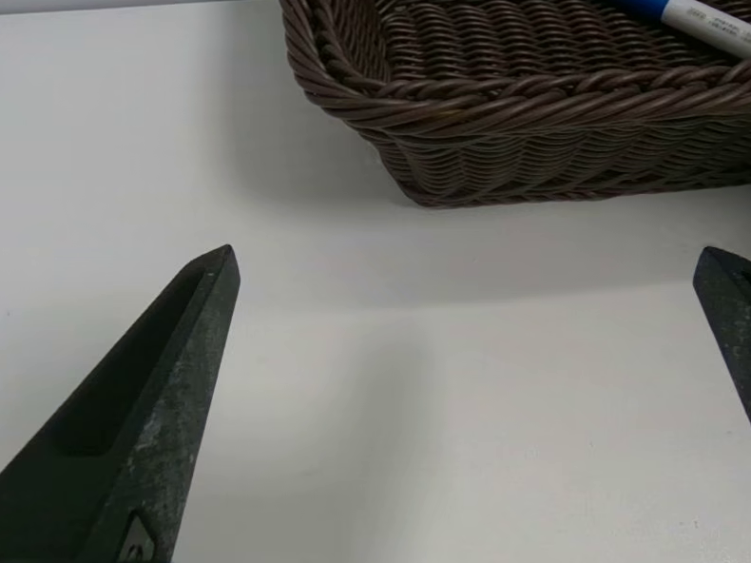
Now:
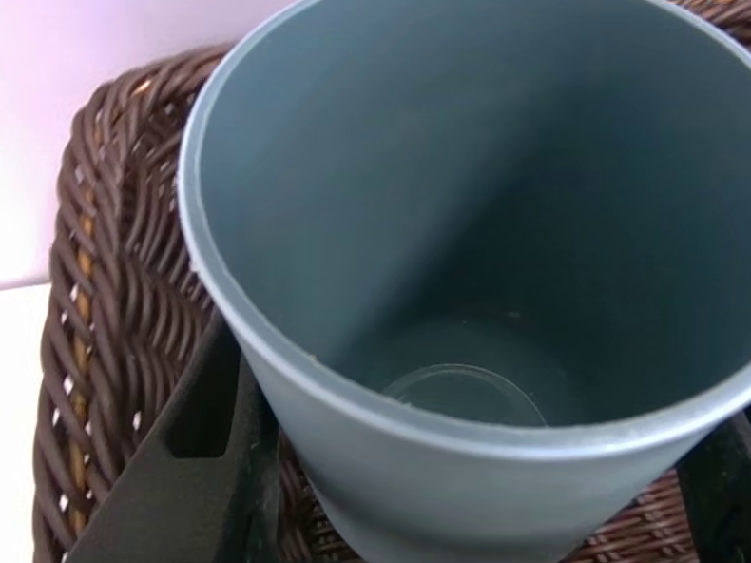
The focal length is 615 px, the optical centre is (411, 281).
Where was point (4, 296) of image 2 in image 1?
[185, 8]
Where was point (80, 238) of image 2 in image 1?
out of view
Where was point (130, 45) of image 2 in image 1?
out of view
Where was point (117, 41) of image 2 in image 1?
out of view
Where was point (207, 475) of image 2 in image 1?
on the gripper
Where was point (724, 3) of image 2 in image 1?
out of view
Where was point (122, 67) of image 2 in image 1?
out of view
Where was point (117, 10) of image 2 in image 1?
out of view
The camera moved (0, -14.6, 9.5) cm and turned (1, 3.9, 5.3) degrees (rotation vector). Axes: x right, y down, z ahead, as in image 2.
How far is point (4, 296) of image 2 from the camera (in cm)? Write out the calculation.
Same point in image 1: (185, 8)
Lens distortion: small
With the camera's turn undone = (185, 8) rotated by (-1, -3.9, -5.3) degrees = (113, 37)
Parallax in y = 37 - 296 = -259 px
Pixels from centre = 37 - 281 = -244 px
Depth = (focal length * move down - pixels from centre * move ahead) / parallax = (615 * (-14.6) - (-244) * 9.5) / (-259) = (-8979 - (-2318)) / (-259) = -6661 / (-259) = 25.7 cm
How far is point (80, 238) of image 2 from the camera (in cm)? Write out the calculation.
Same point in image 1: out of view, so can't triangulate
Depth by eye ~ 14.5 cm
